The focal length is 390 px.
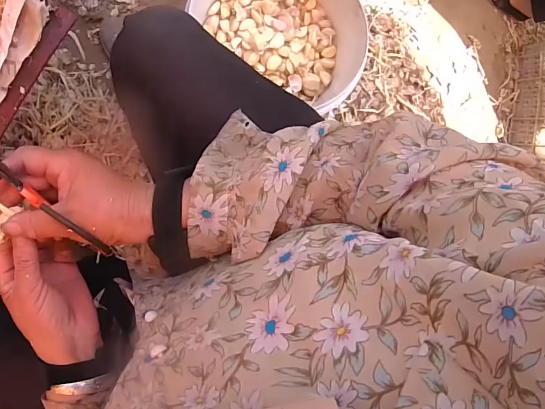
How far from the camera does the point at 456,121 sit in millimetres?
901

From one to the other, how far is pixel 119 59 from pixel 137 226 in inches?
7.33

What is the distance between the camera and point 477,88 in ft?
3.012

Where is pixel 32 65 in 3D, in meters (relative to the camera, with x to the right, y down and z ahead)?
(-0.244, -0.139, 0.328)

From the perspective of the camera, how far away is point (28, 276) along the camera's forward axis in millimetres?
255

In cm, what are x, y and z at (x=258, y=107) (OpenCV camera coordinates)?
(-1.3, -9.2, 36.6)

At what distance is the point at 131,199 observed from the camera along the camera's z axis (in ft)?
0.872

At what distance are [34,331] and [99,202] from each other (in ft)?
0.400

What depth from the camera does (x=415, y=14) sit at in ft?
2.681

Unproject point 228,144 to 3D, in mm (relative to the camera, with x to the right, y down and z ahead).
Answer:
(-36, -48, 315)

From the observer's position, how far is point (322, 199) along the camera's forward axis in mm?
268

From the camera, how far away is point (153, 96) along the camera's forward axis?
1.141 ft

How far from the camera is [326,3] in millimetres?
591

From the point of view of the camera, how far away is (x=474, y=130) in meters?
0.949
